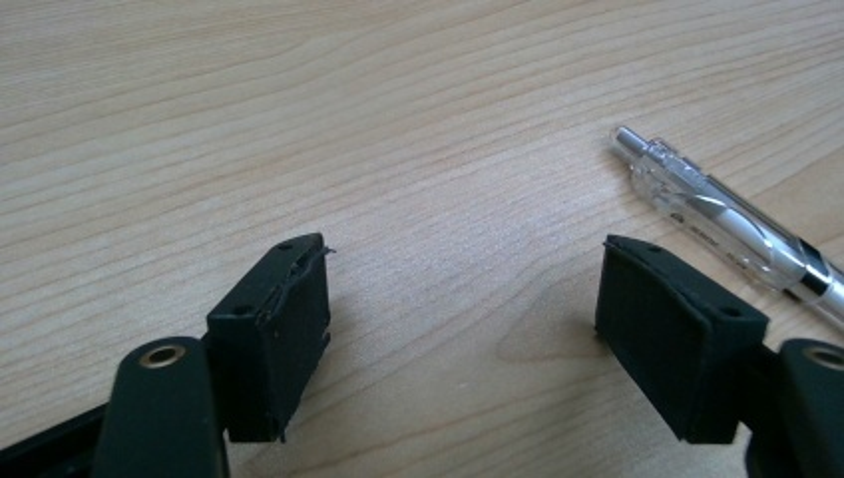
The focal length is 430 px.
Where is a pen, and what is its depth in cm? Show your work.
Position in the image: (687, 194)
Endpoints: (713, 248), (746, 201)
Span in the image = sqrt((746 - 713)^2 + (248 - 201)^2) = 57 px
Actual span ≈ 1.5 cm
Distance from the camera = focal length * actual span / span in the image = 430 * 1.5 / 57 = 11.3 cm
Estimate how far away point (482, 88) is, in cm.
14.9
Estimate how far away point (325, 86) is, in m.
0.15
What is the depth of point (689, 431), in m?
0.07
